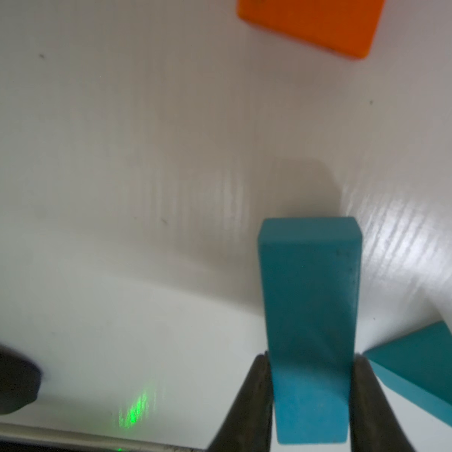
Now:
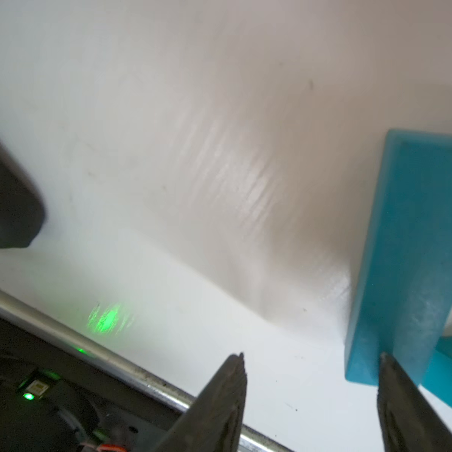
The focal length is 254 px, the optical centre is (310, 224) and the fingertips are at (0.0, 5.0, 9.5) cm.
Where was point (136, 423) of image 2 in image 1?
out of view
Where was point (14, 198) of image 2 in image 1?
[7, 373]
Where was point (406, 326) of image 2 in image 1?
[322, 364]
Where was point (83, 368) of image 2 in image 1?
out of view
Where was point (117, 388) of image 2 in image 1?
out of view
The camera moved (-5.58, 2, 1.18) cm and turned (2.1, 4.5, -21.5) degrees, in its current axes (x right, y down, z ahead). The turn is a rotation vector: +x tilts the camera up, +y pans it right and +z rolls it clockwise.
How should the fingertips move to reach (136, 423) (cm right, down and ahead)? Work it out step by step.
In image 1: out of view, so can't triangulate
Depth by eye ≈ 13.9 cm
Right of the camera ≈ -9.6 cm
Down from the camera ≈ 10.2 cm
From the fingertips = (right, down, depth) - fingertips = (-9.6, 10.2, 13.9) - (0.0, 5.0, 9.5) = (-9.6, 5.2, 4.4) cm
If I closed now, would that point be between the fingertips? no
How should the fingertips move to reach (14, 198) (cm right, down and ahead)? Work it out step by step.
In image 1: (7, 373)
Lens distortion: small
Without the rotation = (7, 373) rotated by (-2.1, -4.5, 21.5) degrees = (-94, 261)
Disparity in x = -94 - 14 = -108 px
Pixels from centre = -94 - 310 = -404 px
Depth = (focal length · move right - pixels from centre · move ahead) / disparity = (254 · (-5.58) - (-404) · 1.18) / (-108) = (-1417.32 - (-476.72)) / (-108) = -940.6 / (-108) = 8.7 cm
Right of the camera = (x - centre x) · depth / focal length = (14 - 310) · 8.7 / 254 = -10.1 cm
Down from the camera = (y - centre y) · depth / focal length = (198 - 224) · 8.7 / 254 = -0.9 cm
From the fingertips = (right, down, depth) - fingertips = (-10.1, -0.9, 8.7) - (0.0, 5.0, 9.5) = (-10.1, -5.9, -0.8) cm
If I closed now, would that point be between the fingertips? no
